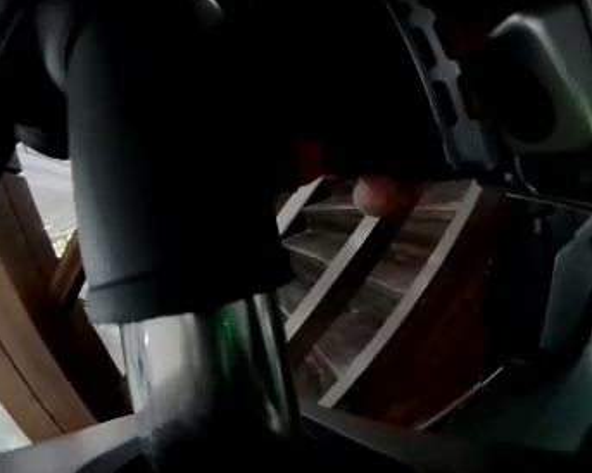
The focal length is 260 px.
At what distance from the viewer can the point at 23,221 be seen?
270 millimetres

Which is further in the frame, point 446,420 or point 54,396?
point 446,420

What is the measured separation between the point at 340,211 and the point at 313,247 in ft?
0.803

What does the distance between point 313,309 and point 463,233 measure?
1.616 feet

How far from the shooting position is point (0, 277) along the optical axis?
0.650ft

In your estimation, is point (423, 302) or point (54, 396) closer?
point (54, 396)

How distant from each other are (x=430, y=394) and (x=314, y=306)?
0.597 meters

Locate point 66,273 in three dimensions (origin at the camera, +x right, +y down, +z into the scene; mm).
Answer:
(-317, 44, 273)

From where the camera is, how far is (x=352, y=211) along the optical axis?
4.411 feet

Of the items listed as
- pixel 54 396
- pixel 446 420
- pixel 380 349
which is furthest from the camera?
pixel 446 420

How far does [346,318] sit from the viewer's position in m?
0.913

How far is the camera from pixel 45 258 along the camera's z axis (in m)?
0.301

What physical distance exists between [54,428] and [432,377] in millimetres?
923

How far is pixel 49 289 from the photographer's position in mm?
267

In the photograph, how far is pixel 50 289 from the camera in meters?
0.267

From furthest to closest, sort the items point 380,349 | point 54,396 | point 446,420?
1. point 446,420
2. point 380,349
3. point 54,396

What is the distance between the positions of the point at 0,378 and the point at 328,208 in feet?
5.116

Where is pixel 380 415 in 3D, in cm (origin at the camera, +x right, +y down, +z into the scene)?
(26.3, 49.1, 64.6)

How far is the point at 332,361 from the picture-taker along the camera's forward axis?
28.11 inches

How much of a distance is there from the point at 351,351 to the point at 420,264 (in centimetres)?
33.3

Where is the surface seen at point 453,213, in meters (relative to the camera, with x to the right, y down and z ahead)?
(0.441, -0.073, 0.719)

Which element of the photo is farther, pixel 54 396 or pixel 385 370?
pixel 385 370

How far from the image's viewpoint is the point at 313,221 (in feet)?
5.941
